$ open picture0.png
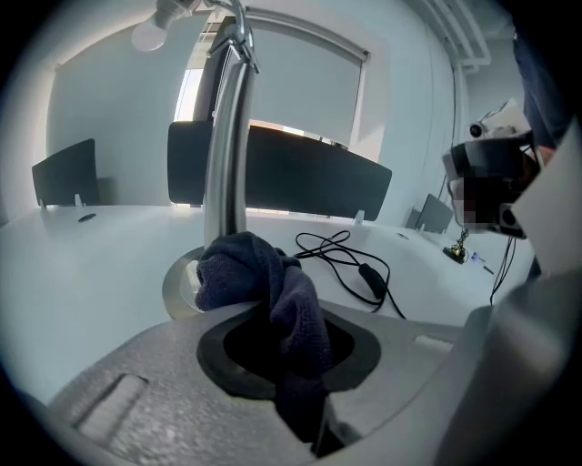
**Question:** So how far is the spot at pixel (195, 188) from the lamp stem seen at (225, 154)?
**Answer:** 35 cm

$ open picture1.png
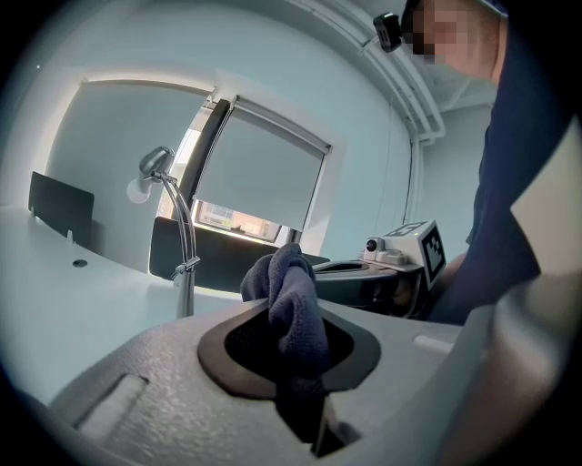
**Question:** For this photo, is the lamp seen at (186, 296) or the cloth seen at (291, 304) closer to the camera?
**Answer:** The cloth

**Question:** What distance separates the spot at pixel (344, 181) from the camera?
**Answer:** 82 cm

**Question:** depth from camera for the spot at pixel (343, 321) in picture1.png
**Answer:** 7 cm

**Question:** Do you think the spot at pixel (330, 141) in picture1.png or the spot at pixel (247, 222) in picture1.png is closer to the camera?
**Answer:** The spot at pixel (330, 141) in picture1.png

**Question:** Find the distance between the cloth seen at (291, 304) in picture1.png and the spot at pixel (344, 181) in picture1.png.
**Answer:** 89 cm

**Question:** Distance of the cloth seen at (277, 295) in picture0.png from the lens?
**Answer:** 9 cm

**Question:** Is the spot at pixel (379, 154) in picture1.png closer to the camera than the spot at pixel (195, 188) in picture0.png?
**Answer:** Nope

